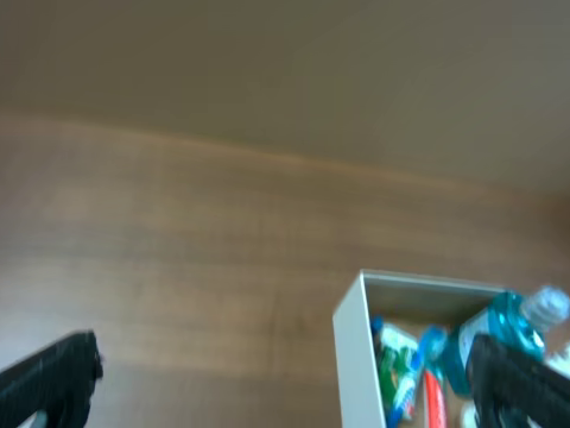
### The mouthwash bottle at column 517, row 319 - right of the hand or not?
Yes

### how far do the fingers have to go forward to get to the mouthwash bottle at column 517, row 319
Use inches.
Roughly 8.6 in

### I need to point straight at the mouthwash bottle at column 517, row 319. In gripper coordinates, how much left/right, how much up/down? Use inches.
Right by 8.9 in, down by 7.2 in

